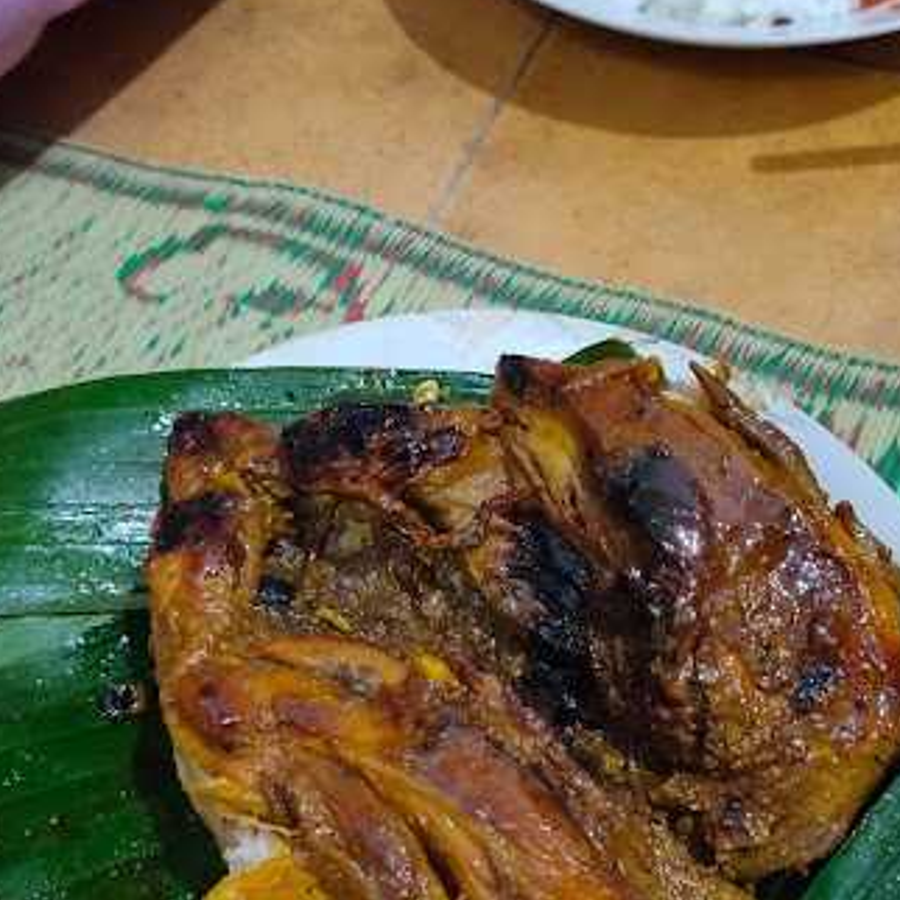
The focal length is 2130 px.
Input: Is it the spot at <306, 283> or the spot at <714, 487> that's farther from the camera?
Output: The spot at <306, 283>.
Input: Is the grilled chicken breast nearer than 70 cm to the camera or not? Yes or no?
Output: Yes.
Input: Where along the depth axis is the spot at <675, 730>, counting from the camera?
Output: 45.1 cm.
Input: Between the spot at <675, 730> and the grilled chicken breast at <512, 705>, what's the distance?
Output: 3.5 cm.
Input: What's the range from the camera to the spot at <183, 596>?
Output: 46.1 cm.
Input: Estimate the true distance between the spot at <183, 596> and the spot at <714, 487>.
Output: 11.7 cm.
